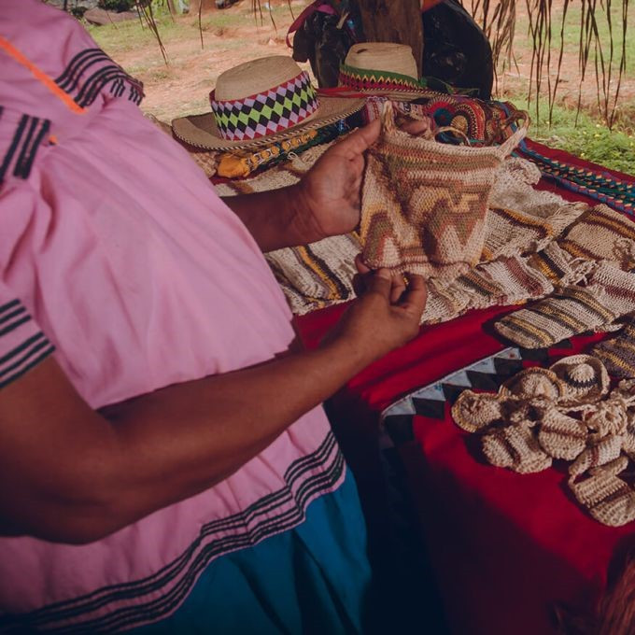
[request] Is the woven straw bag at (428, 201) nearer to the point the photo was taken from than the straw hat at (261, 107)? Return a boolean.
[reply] True
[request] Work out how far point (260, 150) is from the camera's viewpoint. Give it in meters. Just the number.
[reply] 1.645
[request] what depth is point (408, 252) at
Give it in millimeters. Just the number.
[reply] 1074
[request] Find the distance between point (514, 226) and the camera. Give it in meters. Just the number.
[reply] 1.259
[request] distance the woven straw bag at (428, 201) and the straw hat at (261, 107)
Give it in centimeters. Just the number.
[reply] 69.4
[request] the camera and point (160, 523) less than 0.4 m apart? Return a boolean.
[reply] False
